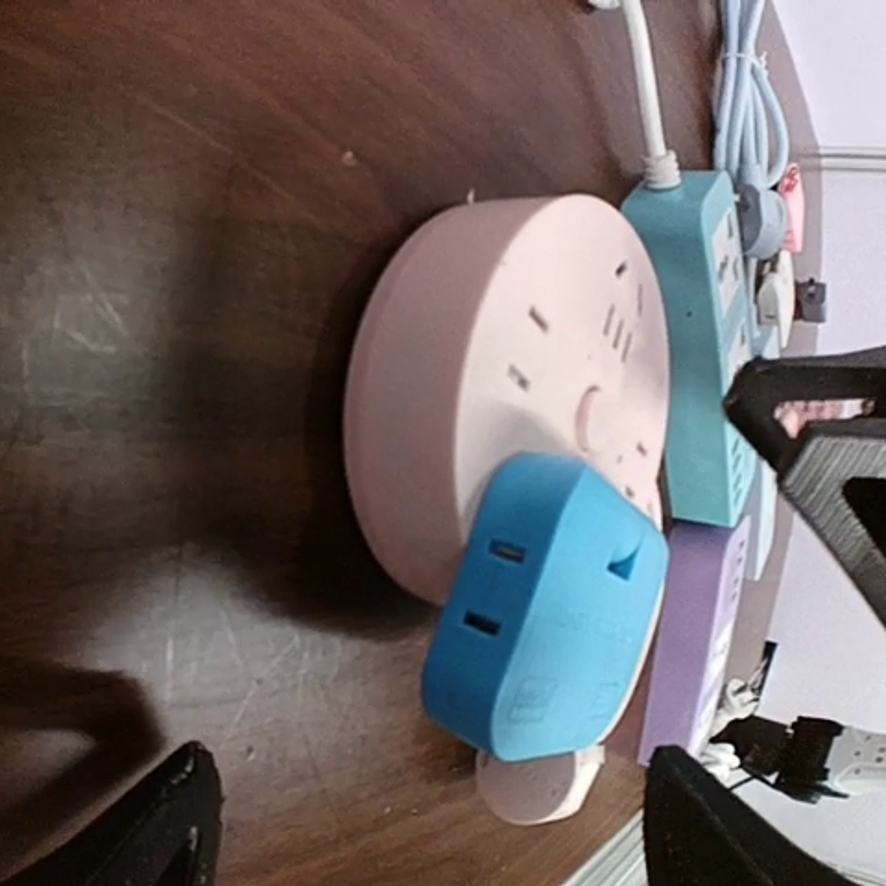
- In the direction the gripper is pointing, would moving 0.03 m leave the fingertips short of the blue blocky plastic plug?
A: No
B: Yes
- A: No
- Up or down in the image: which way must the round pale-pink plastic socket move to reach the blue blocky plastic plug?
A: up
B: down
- B: down
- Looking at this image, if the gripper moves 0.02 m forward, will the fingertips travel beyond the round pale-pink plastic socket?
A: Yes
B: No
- B: No
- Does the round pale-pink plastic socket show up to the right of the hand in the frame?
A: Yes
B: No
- A: Yes
